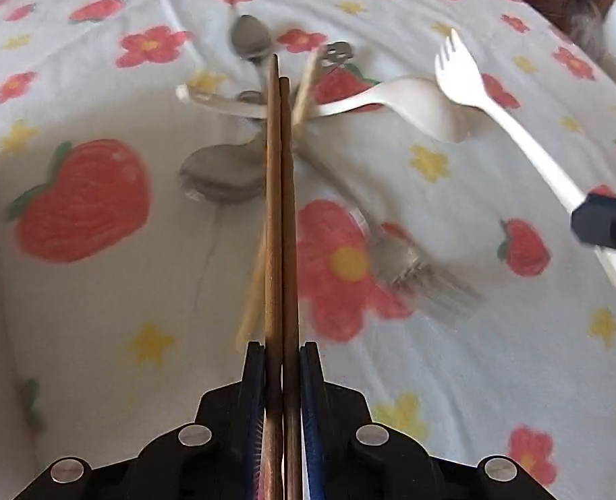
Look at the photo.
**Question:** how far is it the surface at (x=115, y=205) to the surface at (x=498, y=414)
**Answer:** 0.205 metres

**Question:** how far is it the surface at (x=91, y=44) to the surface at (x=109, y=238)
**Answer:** 0.186 metres

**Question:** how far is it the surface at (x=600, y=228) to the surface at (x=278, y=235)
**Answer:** 0.129 metres

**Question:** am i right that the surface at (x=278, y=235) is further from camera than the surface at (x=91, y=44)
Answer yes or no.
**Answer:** no

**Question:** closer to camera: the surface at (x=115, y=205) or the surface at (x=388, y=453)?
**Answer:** the surface at (x=388, y=453)

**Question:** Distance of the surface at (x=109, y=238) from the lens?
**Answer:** 0.181 metres

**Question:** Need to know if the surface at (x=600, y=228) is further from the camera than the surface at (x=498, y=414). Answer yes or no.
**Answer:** no

